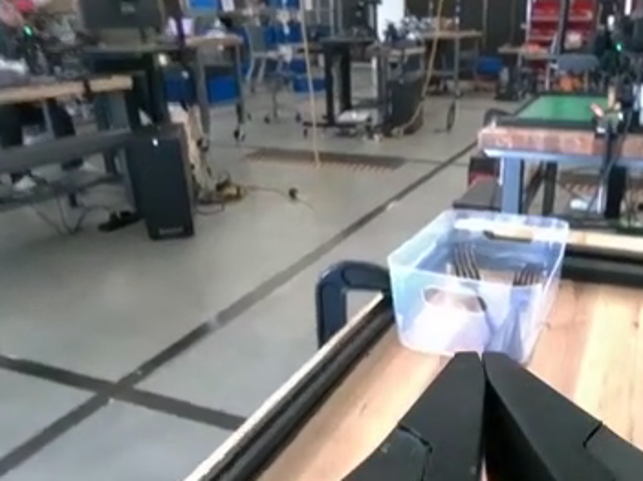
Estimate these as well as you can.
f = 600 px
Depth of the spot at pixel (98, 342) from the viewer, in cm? 250.9 centimeters
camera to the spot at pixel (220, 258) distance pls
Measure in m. 3.285 meters
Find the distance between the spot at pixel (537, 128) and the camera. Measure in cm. 160.9 centimeters
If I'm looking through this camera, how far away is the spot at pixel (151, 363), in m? 2.313 meters
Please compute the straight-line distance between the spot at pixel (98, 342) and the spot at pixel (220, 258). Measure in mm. 906 millimeters
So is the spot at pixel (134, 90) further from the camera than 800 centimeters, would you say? No
